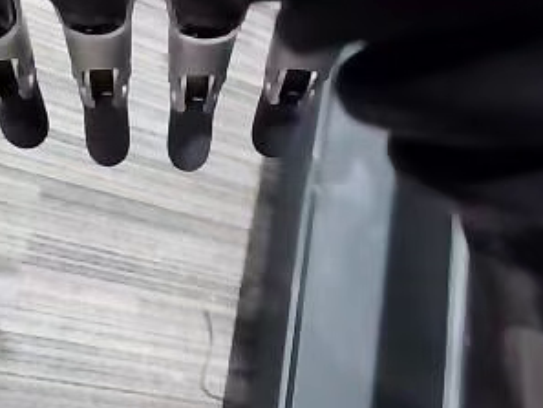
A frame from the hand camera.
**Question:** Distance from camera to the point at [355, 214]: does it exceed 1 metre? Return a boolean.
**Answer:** false

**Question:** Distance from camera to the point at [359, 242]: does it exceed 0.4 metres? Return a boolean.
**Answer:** true

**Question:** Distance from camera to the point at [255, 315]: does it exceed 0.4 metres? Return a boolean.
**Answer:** true

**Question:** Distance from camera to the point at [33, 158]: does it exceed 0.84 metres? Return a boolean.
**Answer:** false

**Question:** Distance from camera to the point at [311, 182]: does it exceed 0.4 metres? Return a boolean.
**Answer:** true

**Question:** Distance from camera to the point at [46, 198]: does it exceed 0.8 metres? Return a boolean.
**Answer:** false

